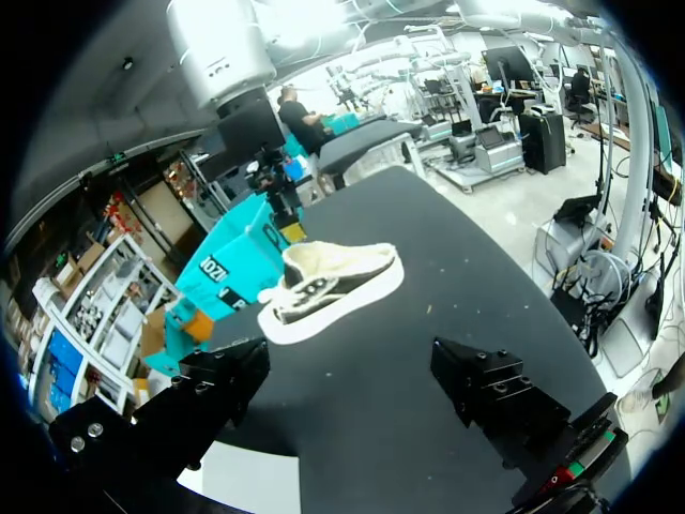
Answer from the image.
The picture puts the spot at pixel x=165, y=319 at a depth of 4 ft.
From the viewpoint of this photo, the spot at pixel x=331, y=164 is 4 ft away.
The distance from the camera to the spot at pixel x=470, y=102 is 5 ft.
